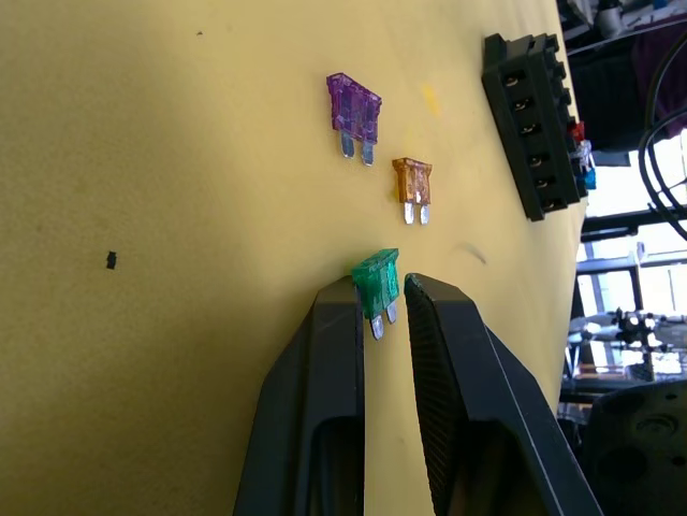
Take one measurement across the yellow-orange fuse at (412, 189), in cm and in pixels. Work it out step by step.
Real span: about 2.1 cm
Opposite edges: (412, 159), (412, 224)
Apparent span = 224 - 159 = 65 px
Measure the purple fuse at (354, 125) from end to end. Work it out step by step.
Real span: about 1.9 cm
Opposite edges: (354, 81), (354, 154)
Apparent span = 154 - 81 = 73 px
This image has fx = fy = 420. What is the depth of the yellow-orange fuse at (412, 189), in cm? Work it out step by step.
Depth = focal length * real span / apparent span = 420 * 2.1 / 65 = 13.6 cm
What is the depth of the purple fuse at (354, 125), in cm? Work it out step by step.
Depth = focal length * real span / apparent span = 420 * 1.9 / 73 = 10.9 cm
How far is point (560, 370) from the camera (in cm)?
25.8
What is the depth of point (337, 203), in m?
0.11
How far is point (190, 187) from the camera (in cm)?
7.5
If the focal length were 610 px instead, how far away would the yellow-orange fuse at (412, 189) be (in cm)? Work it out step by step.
Depth = focal length * real span / apparent span = 610 * 2.1 / 65 = 19.7 cm
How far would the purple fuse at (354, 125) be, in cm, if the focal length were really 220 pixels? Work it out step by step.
Depth = focal length * real span / apparent span = 220 * 1.9 / 73 = 5.7 cm
